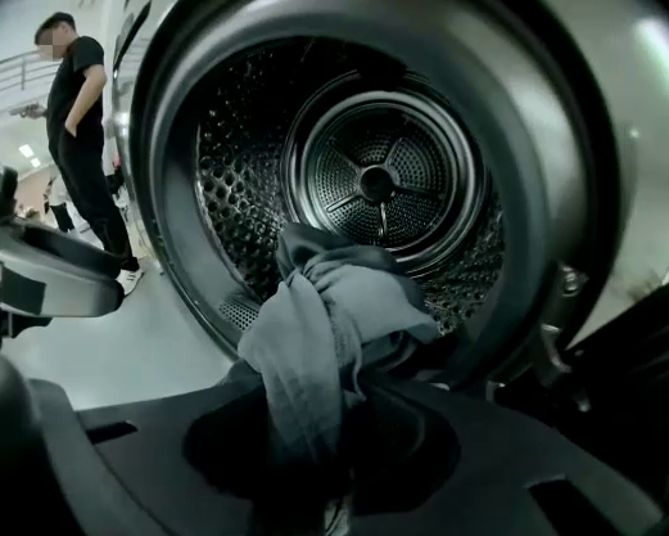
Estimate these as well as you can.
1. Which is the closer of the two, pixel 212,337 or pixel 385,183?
pixel 212,337
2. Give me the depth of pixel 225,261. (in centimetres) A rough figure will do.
roughly 34 centimeters
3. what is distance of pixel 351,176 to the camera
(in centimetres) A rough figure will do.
roughly 54 centimeters
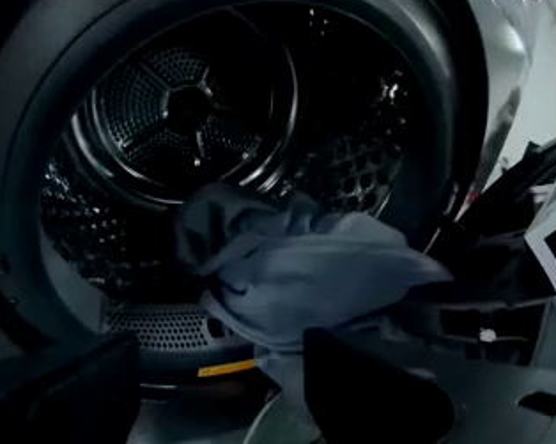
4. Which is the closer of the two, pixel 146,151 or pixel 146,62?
pixel 146,62
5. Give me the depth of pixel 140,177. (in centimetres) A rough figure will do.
roughly 58 centimeters
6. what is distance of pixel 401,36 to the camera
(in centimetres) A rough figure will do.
roughly 15 centimeters
